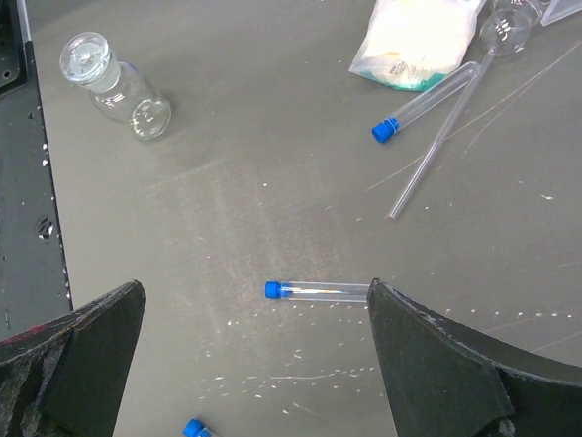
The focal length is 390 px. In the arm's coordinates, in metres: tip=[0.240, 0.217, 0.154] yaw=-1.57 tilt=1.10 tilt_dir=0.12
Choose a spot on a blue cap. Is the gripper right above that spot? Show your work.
Blue cap: at (385, 129)
Spot straight below the gripper: (300, 309)
Offset right in the picture ≈ 0.067 m
Offset up in the picture ≈ 0.129 m
Picture right, in the arm's axes = (cos(yaw), sin(yaw)) = (cos(-1.57), sin(-1.57)) = (0.001, -1.000)
Picture up, in the arm's axes = (-sin(yaw), cos(yaw)) = (1.000, 0.001)
Move = offset right · picture right + offset up · picture up = 0.067 · (0.001, -1.000) + 0.129 · (1.000, 0.001) = (0.129, -0.067) m
Target = tip + move = (0.240, 0.217) + (0.129, -0.067) = (0.369, 0.150) m
Distance to move = √(0.129² + (-0.067)²) = 0.145 m
Lined up (within 0.02 m)? 0.145 ≥ 0.02, so no
